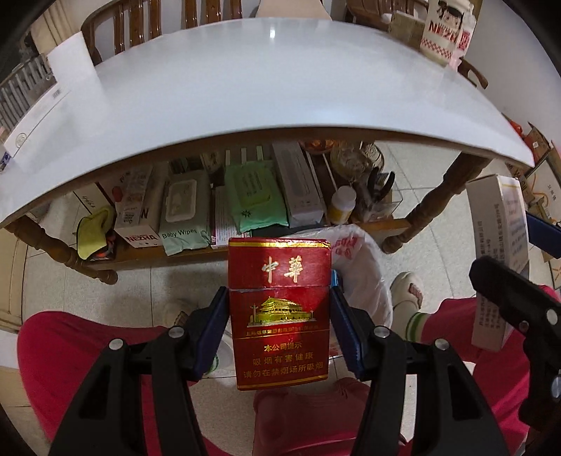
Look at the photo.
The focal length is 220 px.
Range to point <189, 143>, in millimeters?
about 107 mm
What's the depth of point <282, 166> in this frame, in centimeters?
about 44.0 cm
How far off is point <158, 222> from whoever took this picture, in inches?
about 14.8 in
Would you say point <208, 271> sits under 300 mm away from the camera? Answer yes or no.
no
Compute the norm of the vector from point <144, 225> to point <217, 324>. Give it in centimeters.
about 34.9 cm
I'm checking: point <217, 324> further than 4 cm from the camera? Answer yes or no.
yes
